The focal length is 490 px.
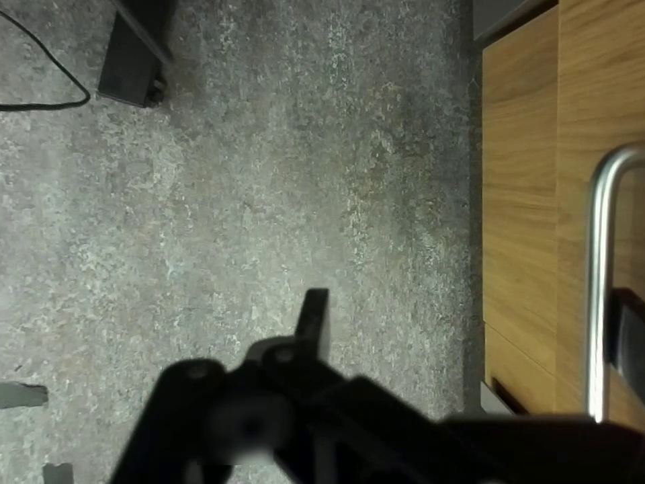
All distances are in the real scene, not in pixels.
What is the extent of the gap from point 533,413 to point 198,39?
0.78m

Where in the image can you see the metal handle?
(599, 269)

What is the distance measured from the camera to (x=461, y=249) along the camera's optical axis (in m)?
0.92

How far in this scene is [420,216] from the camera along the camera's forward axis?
898mm

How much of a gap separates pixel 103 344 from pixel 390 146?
1.980ft

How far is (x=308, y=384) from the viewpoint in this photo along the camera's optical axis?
0.345 feet

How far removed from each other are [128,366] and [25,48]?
0.54 metres

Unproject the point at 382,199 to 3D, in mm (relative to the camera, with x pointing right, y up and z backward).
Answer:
(110, 77, -887)

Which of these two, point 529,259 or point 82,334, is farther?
point 82,334

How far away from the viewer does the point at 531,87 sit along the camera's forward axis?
0.63m

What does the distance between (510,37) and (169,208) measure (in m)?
0.60

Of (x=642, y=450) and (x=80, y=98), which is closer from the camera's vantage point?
(x=642, y=450)

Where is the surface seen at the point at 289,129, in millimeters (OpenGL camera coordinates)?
(-56, 194, -856)

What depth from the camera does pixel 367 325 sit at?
918 millimetres

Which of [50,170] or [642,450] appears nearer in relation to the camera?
[642,450]

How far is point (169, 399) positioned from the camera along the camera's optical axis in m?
0.10

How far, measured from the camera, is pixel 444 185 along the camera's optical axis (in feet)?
2.94

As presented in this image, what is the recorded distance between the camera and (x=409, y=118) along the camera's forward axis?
0.87 meters
